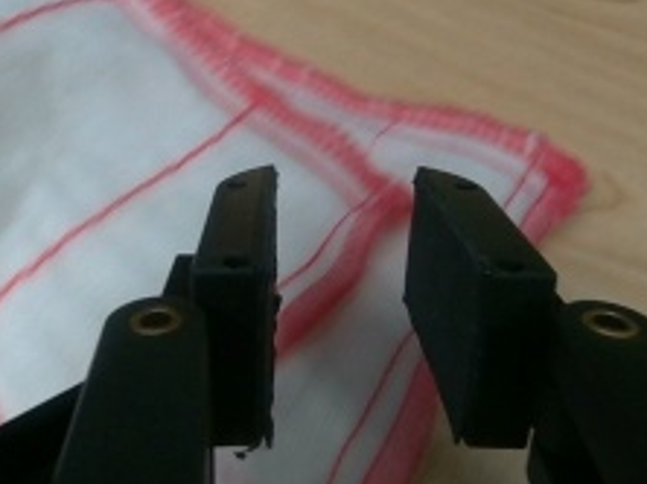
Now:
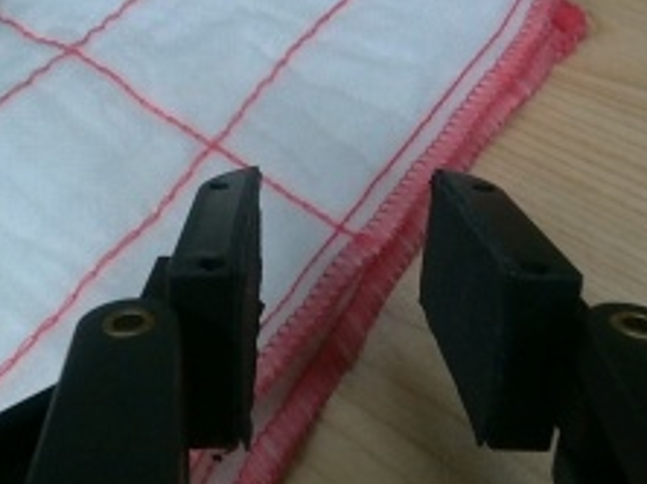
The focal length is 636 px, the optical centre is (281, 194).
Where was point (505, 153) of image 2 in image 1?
hidden
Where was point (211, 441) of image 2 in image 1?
on the gripper
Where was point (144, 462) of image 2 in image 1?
on the gripper
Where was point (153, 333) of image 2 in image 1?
on the gripper
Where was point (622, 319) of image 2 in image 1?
on the gripper
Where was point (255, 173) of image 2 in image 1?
on the gripper
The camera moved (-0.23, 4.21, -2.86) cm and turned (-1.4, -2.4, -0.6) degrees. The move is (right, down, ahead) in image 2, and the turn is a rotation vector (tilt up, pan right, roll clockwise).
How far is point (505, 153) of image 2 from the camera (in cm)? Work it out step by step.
In image 1: hidden, so can't triangulate
Depth ≈ 15.2 cm
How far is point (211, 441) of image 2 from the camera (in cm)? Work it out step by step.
In image 1: it moves with the camera, so can't triangulate
Depth ≈ 8.1 cm
